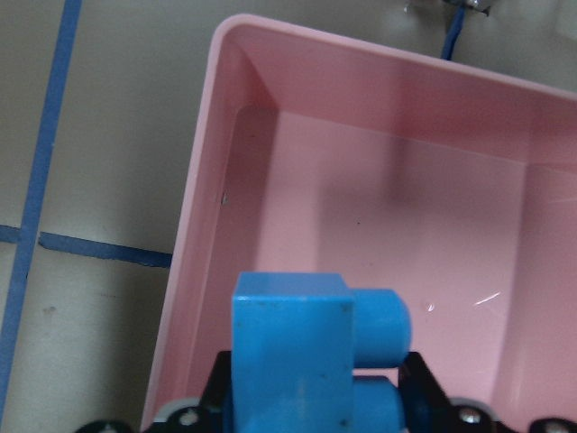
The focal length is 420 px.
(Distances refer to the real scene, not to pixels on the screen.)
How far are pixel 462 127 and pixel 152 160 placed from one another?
195 mm

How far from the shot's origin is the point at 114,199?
26.9 centimetres

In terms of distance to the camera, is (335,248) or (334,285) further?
(335,248)

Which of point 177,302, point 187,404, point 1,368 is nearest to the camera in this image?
point 187,404

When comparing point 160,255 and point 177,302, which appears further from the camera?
point 160,255

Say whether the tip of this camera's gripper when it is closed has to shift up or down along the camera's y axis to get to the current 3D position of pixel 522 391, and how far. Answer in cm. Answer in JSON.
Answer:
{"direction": "down", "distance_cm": 6.8}

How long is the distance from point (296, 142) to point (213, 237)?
8.3 cm

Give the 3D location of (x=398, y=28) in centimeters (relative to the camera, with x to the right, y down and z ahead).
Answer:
(7.5, -13.2, 29.0)

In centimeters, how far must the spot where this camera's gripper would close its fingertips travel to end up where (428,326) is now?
15.8

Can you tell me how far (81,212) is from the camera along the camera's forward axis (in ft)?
0.88

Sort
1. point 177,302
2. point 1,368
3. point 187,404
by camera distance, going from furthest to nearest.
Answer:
point 1,368 > point 177,302 > point 187,404

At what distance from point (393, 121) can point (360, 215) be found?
6.5 centimetres

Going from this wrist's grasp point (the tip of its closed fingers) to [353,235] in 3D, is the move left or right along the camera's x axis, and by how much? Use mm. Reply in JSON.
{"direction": "right", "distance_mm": 31}

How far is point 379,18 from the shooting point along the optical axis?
288 mm

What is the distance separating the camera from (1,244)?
0.26 metres

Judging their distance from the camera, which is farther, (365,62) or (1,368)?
(1,368)

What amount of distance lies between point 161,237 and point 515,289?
25.0cm

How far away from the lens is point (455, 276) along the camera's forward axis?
0.29m

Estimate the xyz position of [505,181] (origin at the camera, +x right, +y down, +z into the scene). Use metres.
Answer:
(0.154, -0.026, 0.299)

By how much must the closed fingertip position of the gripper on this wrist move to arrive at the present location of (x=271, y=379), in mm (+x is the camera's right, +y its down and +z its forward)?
(-18, -9, -34)

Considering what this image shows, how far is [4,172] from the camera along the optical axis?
10.27 inches

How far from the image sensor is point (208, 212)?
0.820ft

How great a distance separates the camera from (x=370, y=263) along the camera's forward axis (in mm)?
287

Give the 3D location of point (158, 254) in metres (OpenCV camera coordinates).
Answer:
(-0.086, 0.024, 0.272)

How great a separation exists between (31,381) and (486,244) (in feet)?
1.04

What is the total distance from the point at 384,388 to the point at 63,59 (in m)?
0.27

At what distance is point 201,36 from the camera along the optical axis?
27.5cm
